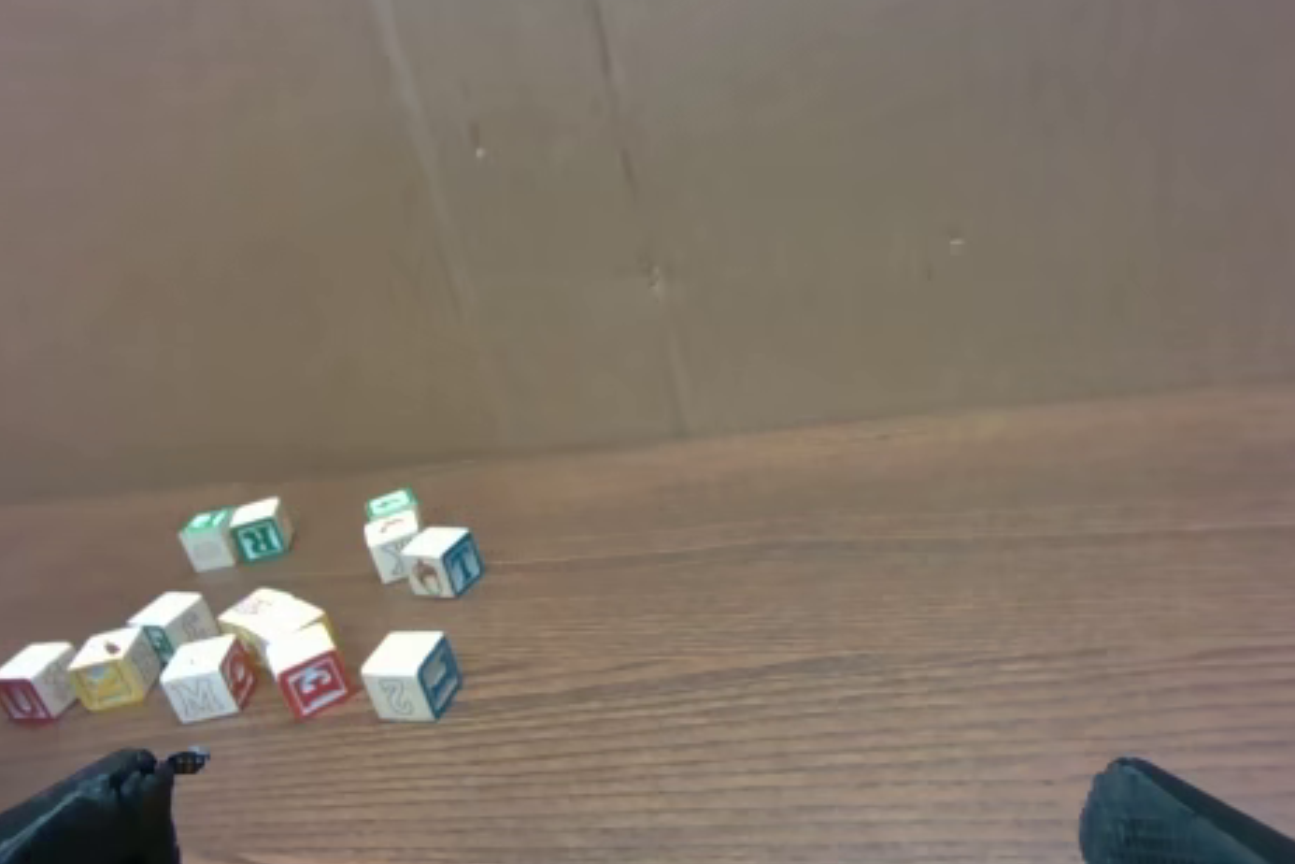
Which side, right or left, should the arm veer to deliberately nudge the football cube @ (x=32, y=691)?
Left
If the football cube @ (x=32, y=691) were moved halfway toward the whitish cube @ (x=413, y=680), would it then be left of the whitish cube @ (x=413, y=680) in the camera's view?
Yes
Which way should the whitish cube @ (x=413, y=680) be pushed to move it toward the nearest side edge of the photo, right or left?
Left
